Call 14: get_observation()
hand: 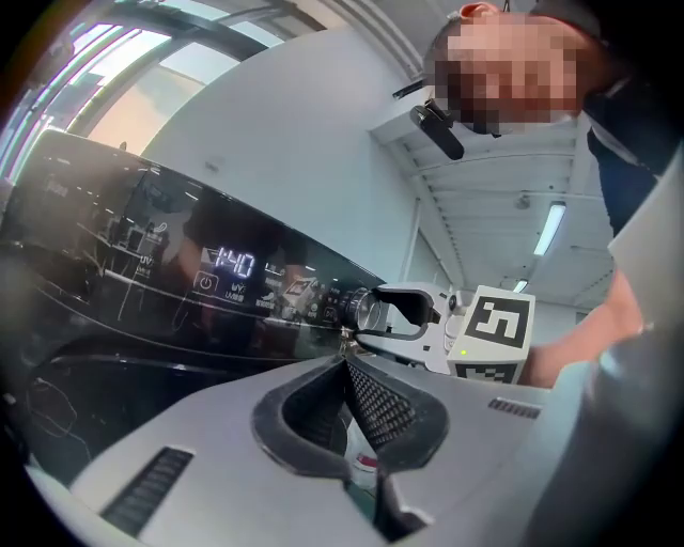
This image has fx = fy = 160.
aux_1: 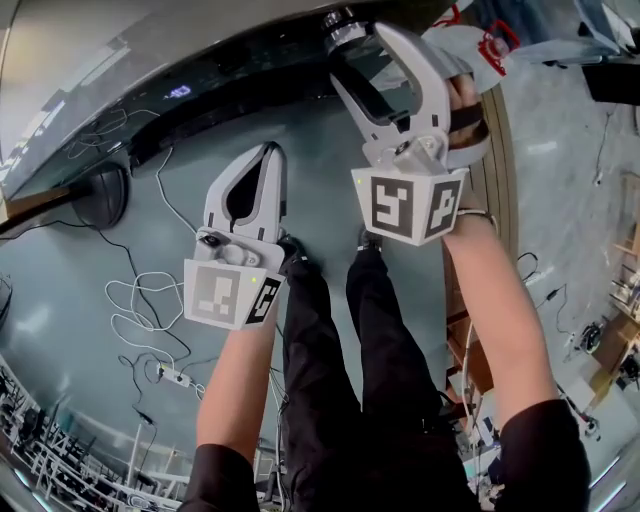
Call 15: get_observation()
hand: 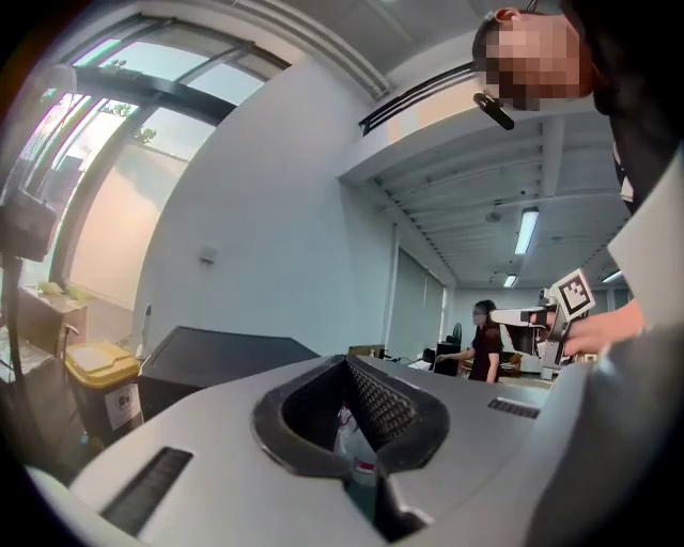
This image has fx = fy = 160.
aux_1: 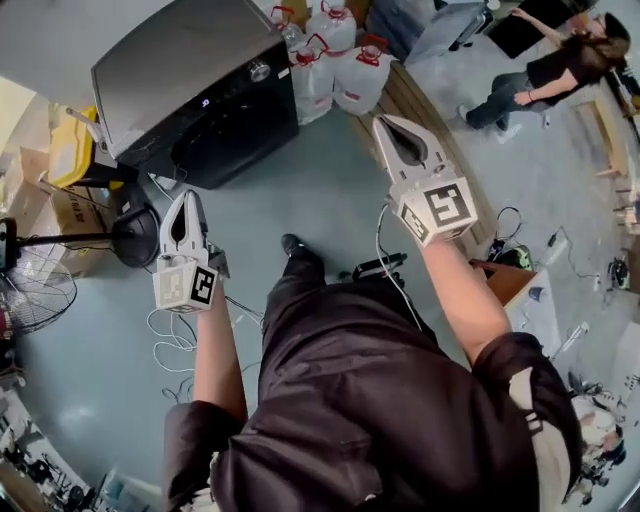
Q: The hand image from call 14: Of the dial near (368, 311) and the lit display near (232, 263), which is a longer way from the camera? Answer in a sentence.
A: The more distant is the dial.
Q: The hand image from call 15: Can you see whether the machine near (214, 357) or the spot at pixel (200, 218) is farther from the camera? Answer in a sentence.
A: The spot at pixel (200, 218) is more distant.
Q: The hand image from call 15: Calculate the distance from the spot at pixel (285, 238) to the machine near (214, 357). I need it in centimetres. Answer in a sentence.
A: I get 95.8 centimeters.
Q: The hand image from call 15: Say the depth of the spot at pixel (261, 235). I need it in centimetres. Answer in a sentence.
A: The camera is 107.0 centimeters from the spot at pixel (261, 235).
